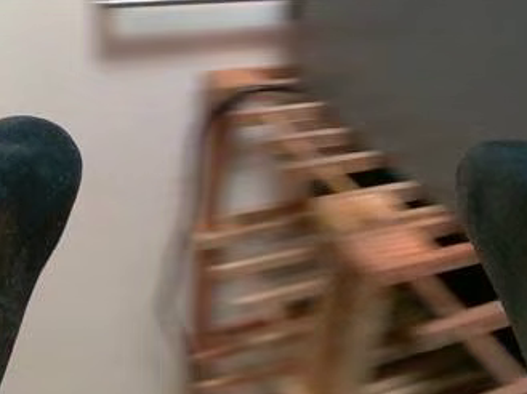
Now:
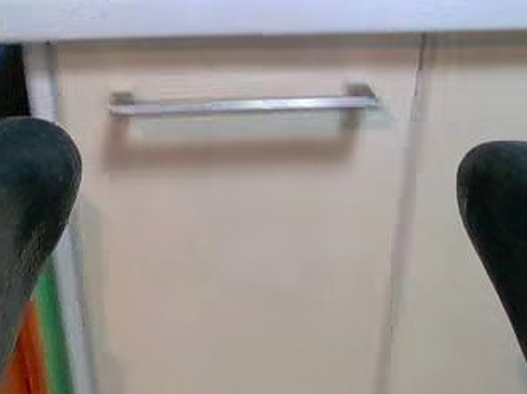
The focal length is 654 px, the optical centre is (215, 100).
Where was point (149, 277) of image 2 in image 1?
out of view
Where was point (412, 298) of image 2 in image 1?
out of view
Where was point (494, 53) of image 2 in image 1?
out of view
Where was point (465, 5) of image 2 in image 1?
out of view
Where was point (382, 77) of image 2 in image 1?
out of view
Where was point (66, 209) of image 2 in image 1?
on the gripper
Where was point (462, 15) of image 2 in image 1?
out of view
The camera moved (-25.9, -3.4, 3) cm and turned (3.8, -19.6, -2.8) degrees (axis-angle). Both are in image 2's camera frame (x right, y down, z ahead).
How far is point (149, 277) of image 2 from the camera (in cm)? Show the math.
In image 1: out of view, so can't triangulate
Depth ≈ 57.9 cm
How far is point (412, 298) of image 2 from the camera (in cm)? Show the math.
In image 1: out of view, so can't triangulate
Depth ≈ 60.2 cm
